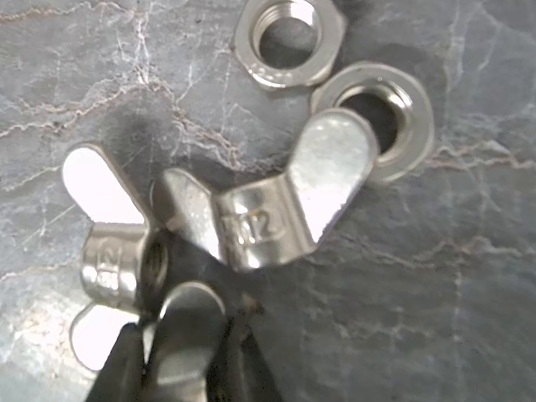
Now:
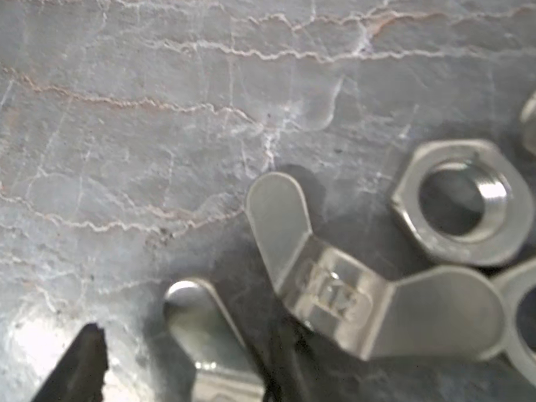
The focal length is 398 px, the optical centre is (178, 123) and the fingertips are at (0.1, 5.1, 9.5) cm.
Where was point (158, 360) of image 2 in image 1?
[60, 237]
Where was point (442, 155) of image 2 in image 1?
out of view
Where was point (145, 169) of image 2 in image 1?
[36, 72]
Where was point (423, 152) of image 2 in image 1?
out of view
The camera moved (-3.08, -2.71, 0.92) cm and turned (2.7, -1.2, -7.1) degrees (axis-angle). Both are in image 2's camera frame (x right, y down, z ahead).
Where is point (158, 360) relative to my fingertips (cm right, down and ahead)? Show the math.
Match in image 1: (60, 237)
Lens distortion: small
With the camera's turn undone = (60, 237) rotated by (-2.7, 1.2, 7.1) degrees = (53, 242)
Shift in y = 242 − 360 = -118 px
Pixels from centre = 242 − 123 = 119 px
Depth = (focal length × move down − pixels from centre × move ahead) ÷ shift = (398 × (-2.71) − 119 × 0.92) ÷ (-118) = (-1078.58 − 109.48) ÷ (-118) = -1188.06 ÷ (-118) = 10.1 cm
Right of the camera ≈ -0.5 cm
Down from the camera ≈ 5.6 cm
Offset = (right, down, depth) − fingertips = (-0.5, 5.6, 10.1) − (0.1, 5.1, 9.5) = (-0.6, 0.5, 0.6) cm
Between the fingers? yes
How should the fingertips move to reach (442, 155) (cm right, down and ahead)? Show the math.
Match in image 1: out of view, so can't triangulate
Estimated depth ≈ 9.0 cm
Right of the camera = (x − centre x) × depth ÷ focal length = (442 − 178) × 9.0 ÷ 398 = 6.0 cm
Down from the camera = (y − centre y) × depth ÷ focal length = (155 − 123) × 9.0 ÷ 398 = 0.7 cm
Offset = (right, down, depth) − fingertips = (6.0, 0.7, 9.0) − (0.1, 5.1, 9.5) = (5.9, -4.4, -0.5) cm
Between the fingers? no
